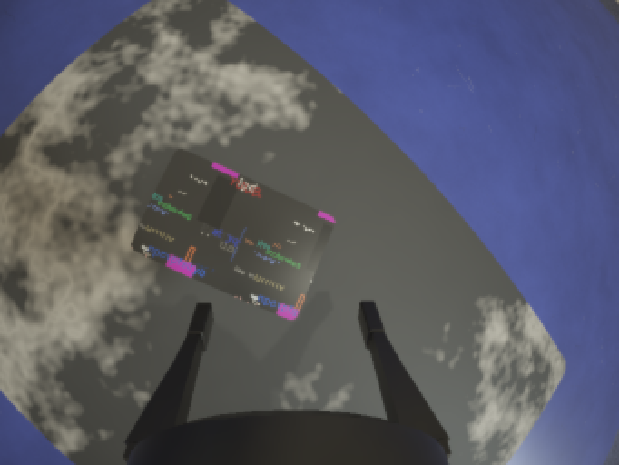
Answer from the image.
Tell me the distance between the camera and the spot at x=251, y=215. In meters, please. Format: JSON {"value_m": 0.159}
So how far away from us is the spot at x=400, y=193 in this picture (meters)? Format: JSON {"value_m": 0.180}
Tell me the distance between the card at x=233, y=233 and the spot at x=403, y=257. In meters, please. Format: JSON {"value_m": 0.089}
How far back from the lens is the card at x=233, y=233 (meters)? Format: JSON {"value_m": 0.156}
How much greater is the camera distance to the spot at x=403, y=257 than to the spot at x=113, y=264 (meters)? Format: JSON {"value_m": 0.035}
